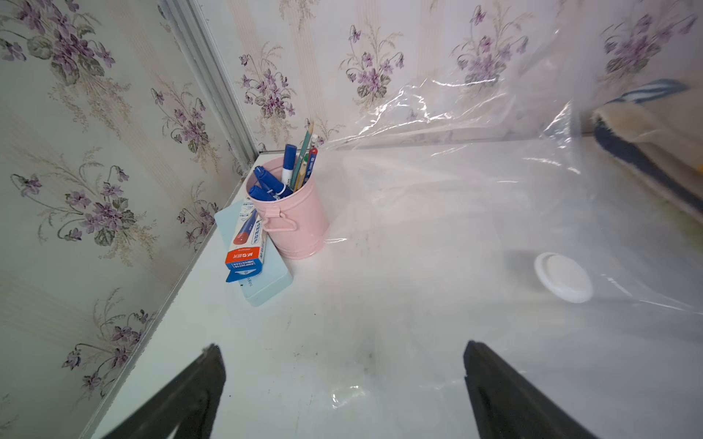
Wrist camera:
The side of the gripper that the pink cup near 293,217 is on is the left.
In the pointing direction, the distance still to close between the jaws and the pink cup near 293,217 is 0.218 m.
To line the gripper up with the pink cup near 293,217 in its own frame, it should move 0.071 m to the left and 0.054 m down.
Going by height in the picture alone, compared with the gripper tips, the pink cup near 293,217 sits higher.
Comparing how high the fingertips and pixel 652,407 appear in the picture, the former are higher.
